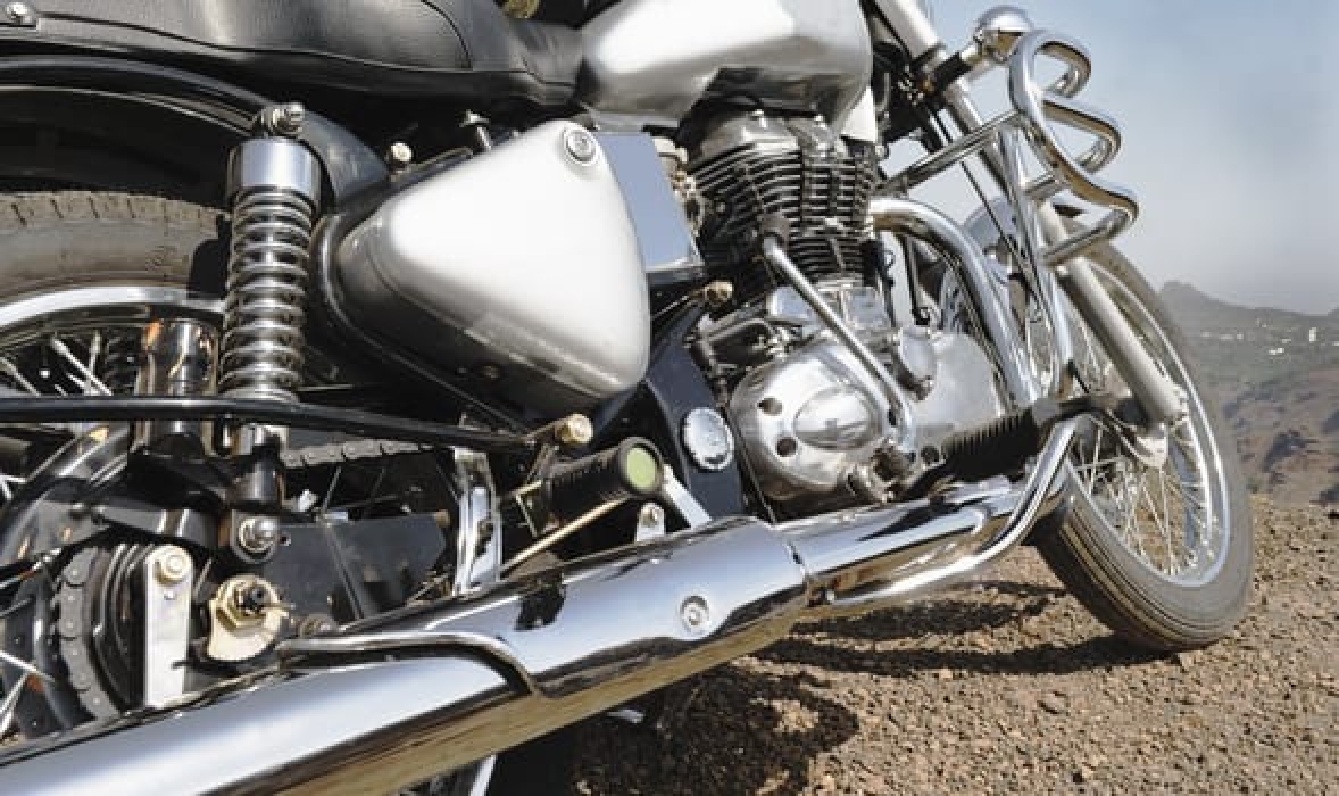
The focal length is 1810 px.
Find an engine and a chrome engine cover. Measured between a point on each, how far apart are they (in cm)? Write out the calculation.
Engine: at (789, 337), depth ≈ 218.4 cm
Chrome engine cover: at (846, 403), depth ≈ 212.2 cm
Difference in the image plane ≈ 10.1 cm
Depth difference = 218.4 − 212.2 = 6.2 cm
Distance = √(difference in the image plane² + depth difference²) = √(10.1² + 6.2²) = 11.9 cm
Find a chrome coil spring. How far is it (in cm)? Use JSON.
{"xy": [267, 280], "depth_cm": 162.6}
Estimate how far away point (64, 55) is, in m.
1.60
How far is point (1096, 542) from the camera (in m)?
2.64
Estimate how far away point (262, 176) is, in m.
1.66
